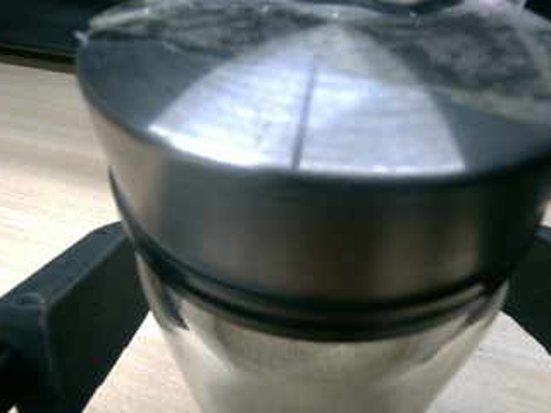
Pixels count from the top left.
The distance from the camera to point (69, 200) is 0.19 m.
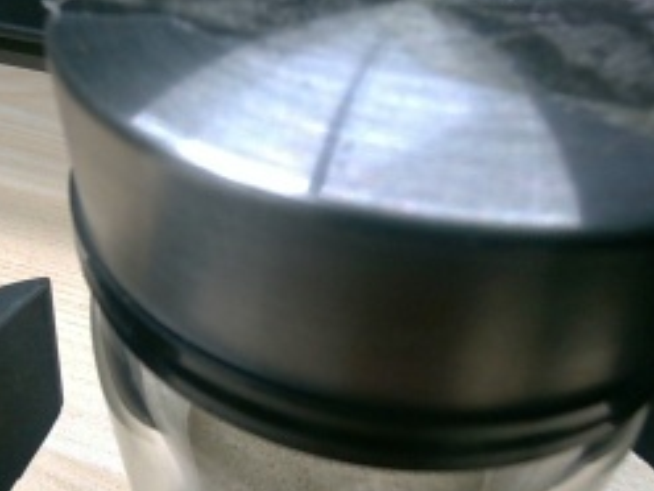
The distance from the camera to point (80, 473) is 0.13 m.
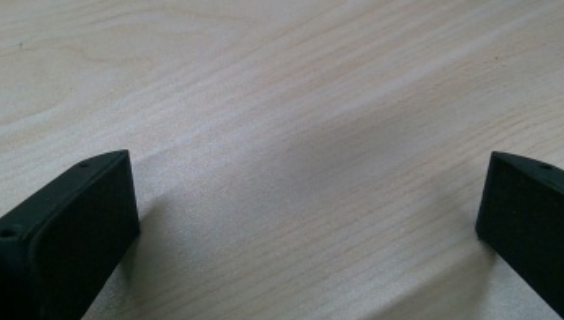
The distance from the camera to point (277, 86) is 0.15 m.
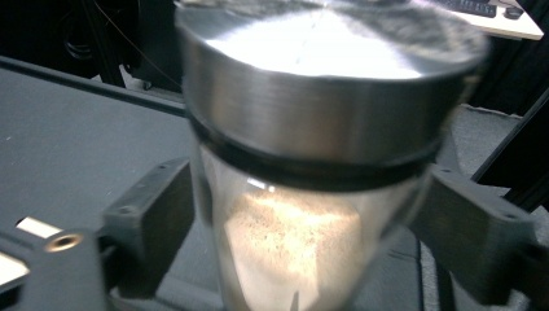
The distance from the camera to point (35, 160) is 0.58 m.
